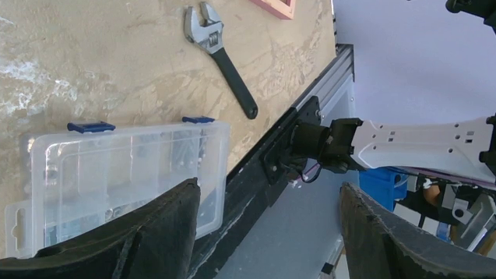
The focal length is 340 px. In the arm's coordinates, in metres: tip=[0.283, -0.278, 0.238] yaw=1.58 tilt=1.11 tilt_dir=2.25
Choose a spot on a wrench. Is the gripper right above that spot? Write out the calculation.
Wrench: at (203, 35)
Going straight down, the gripper lands at: (37, 123)
Error right in the image ≈ 0.172 m
Error up in the image ≈ 0.071 m
Image right, in the arm's axes = (cos(yaw), sin(yaw)) = (cos(1.58), sin(1.58)) = (-0.009, 1.000)
Image up, in the arm's axes = (-sin(yaw), cos(yaw)) = (-1.000, -0.009)
Move = error right × image right + error up × image up = 0.172 × (-0.009, 1.000) + 0.071 × (-1.000, -0.009) = (-0.073, 0.171) m
Goal = tip + move = (0.283, -0.278) + (-0.073, 0.171) = (0.210, -0.107) m
Distance to move = √((-0.073)² + 0.171²) = 0.186 m
Lined up (within 0.02 m)? 0.186 ≥ 0.02, so no
